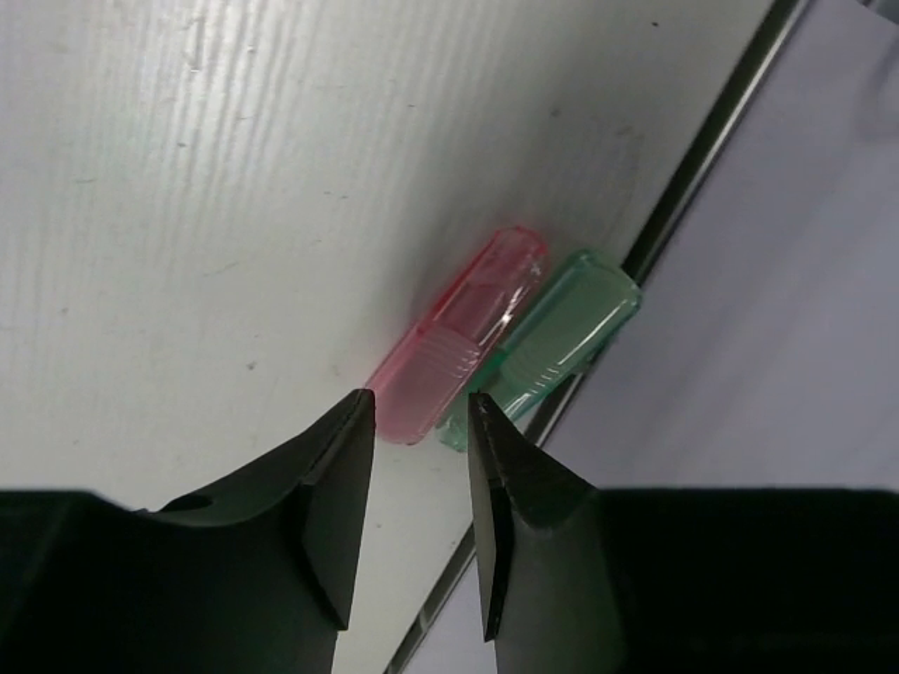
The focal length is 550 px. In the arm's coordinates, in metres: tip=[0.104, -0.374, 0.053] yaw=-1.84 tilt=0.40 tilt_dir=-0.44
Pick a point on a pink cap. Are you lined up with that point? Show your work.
Pink cap: at (444, 347)
Where the gripper would land: (416, 347)
Error right in the image: about 0.009 m
Error up in the image: about 0.000 m
Image right, in the arm's axes = (cos(yaw), sin(yaw)) = (cos(-1.84), sin(-1.84)) = (-0.266, -0.964)
Image up, in the arm's axes = (-sin(yaw), cos(yaw)) = (0.964, -0.266)
Move = error right * image right + error up * image up = 0.009 * (-0.266, -0.964) + 0.000 * (0.964, -0.266) = (-0.002, -0.009) m
Goal = tip + move = (0.104, -0.374) + (-0.002, -0.009) = (0.102, -0.383) m
Distance to move = sqrt((-0.002)^2 + (-0.009)^2) = 0.009 m
Lined up (within 0.02 m)? 0.009 < 0.02, so yes
